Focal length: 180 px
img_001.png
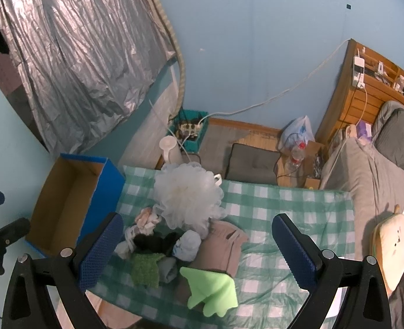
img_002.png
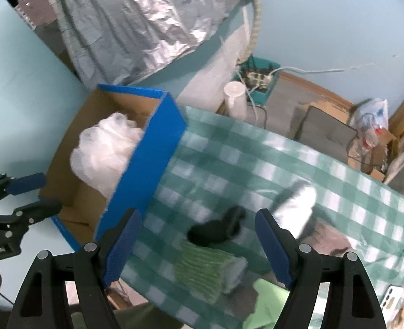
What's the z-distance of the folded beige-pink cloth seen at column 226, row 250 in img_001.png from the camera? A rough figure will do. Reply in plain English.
From the lens, the folded beige-pink cloth seen at column 226, row 250 in img_001.png is about 33 cm away.

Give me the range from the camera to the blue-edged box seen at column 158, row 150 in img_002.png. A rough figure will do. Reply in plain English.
Looking through the camera, the blue-edged box seen at column 158, row 150 in img_002.png is about 30 cm away.

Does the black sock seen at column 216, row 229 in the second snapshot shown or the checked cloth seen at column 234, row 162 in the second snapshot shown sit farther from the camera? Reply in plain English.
Between the checked cloth seen at column 234, row 162 in the second snapshot shown and the black sock seen at column 216, row 229 in the second snapshot shown, the one that lies farther from the camera is the checked cloth.

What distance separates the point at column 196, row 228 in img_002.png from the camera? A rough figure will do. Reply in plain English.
The point at column 196, row 228 in img_002.png appears at a camera distance of 27 cm.

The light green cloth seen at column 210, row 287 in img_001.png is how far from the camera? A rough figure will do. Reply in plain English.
The depth of the light green cloth seen at column 210, row 287 in img_001.png is 29 cm.

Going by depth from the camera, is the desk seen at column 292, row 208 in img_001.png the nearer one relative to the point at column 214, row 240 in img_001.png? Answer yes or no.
no

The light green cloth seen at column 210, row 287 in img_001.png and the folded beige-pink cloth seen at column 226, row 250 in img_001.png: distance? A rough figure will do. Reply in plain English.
The light green cloth seen at column 210, row 287 in img_001.png and the folded beige-pink cloth seen at column 226, row 250 in img_001.png sit about 8 cm from each other.

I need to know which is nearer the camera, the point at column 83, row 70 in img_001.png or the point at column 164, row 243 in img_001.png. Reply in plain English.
Of the point at column 83, row 70 in img_001.png and the point at column 164, row 243 in img_001.png, the lower depth value goes to the point at column 164, row 243 in img_001.png.

